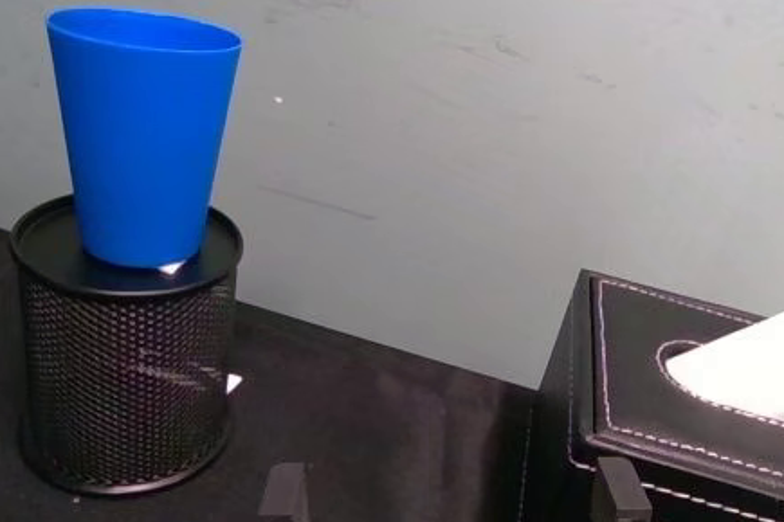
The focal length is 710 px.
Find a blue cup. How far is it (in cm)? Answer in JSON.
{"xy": [143, 130], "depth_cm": 22.7}
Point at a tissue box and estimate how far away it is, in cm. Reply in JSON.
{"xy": [761, 488], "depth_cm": 21.6}
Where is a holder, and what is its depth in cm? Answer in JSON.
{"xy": [125, 355], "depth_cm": 25.0}
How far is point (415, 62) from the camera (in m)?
0.607
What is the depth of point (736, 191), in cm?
58.0
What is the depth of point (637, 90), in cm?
56.9
